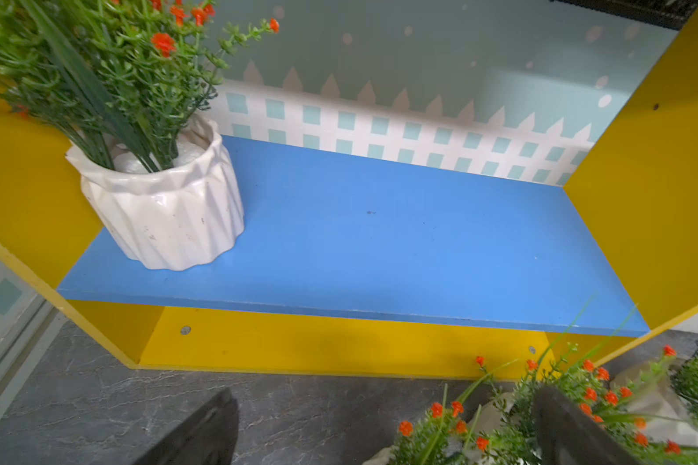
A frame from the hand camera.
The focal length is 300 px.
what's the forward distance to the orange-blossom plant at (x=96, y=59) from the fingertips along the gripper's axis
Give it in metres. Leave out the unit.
0.098
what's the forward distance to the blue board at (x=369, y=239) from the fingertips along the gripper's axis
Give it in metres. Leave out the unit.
0.191
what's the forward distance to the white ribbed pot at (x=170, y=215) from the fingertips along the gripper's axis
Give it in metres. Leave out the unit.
0.115
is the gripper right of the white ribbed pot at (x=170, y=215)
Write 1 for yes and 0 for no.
1
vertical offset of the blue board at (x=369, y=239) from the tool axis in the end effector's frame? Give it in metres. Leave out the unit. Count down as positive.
0.038
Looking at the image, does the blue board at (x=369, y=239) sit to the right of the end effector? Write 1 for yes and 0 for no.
0
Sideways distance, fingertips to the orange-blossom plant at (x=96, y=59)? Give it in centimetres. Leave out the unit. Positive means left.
13.6
